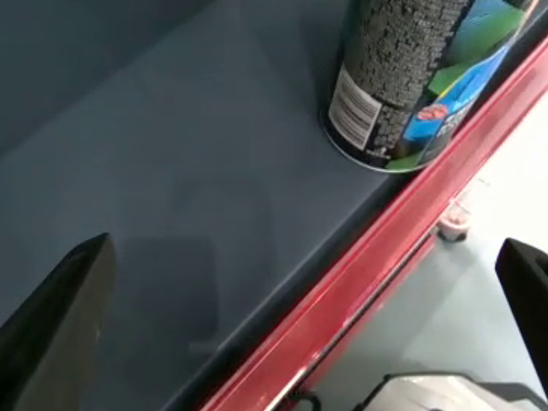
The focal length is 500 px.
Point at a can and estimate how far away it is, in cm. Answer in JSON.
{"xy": [426, 43], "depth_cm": 16.7}
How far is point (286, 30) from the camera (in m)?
0.26
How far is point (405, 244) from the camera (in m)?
0.26
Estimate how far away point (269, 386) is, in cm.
22.0
